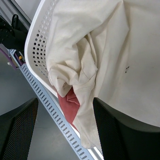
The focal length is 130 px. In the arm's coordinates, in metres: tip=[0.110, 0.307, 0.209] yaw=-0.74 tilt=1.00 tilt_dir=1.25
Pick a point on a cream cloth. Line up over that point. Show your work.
Cream cloth: at (119, 51)
Spot straight below the gripper: (89, 92)
Error right in the image ≈ 0.048 m
Error up in the image ≈ 0.054 m
Image right, in the arm's axes = (cos(yaw), sin(yaw)) = (cos(-0.74), sin(-0.74)) = (0.738, -0.674)
Image up, in the arm's axes = (-sin(yaw), cos(yaw)) = (0.674, 0.738)
Move = error right × image right + error up × image up = 0.048 × (0.738, -0.674) + 0.054 × (0.674, 0.738) = (0.072, 0.007) m
Target = tip + move = (0.110, 0.307) + (0.072, 0.007) = (0.182, 0.314) m
Length of the move = √(0.072² + 0.007²) = 0.072 m
Lined up already (within 0.02 m)? 0.072 ≥ 0.02, so no
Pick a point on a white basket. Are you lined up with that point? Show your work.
White basket: at (33, 44)
Spot straight below the gripper: (89, 92)
Error right in the image ≈ -0.178 m
Error up in the image ≈ 0.114 m
Image right, in the arm's axes = (cos(yaw), sin(yaw)) = (cos(-0.74), sin(-0.74)) = (0.738, -0.674)
Image up, in the arm's axes = (-sin(yaw), cos(yaw)) = (0.674, 0.738)
Move = error right × image right + error up × image up = -0.178 × (0.738, -0.674) + 0.114 × (0.674, 0.738) = (-0.055, 0.204) m
Target = tip + move = (0.110, 0.307) + (-0.055, 0.204) = (0.055, 0.511) m
Length of the move = √((-0.055)² + 0.204²) = 0.211 m
Lined up (within 0.02 m)? 0.211 ≥ 0.02, so no
